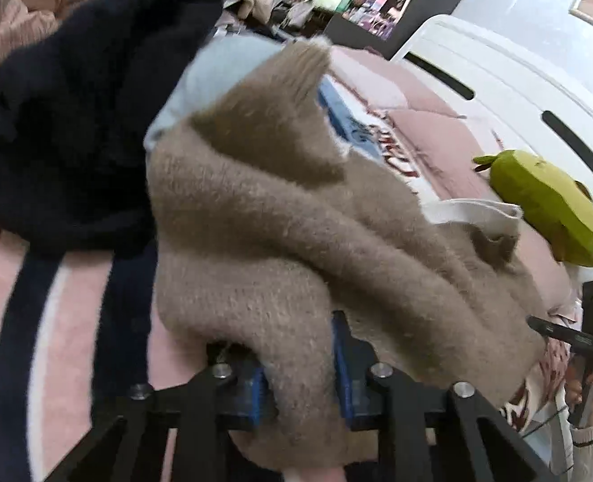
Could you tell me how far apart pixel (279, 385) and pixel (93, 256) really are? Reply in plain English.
From pixel (279, 385) to pixel (93, 256) it is 152 millimeters.
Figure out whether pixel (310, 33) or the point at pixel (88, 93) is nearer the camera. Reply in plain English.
The point at pixel (88, 93) and pixel (310, 33) differ in depth, and the closer of them is the point at pixel (88, 93).
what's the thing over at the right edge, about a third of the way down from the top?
it's a green, rounded thing that looks like a plush toy or pillow.
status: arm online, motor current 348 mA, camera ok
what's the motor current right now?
the motor current is 348 mA.
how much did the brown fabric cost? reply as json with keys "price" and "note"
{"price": null, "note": "can't tell the price from a photo"}
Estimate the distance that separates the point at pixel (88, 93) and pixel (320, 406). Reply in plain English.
The distance of the point at pixel (88, 93) from pixel (320, 406) is about 212 millimeters.
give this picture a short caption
gripper handling fabric on a bed
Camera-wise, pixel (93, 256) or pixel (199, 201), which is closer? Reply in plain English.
Comparing pixel (93, 256) and pixel (199, 201), the smaller distance from the camera belongs to pixel (199, 201).
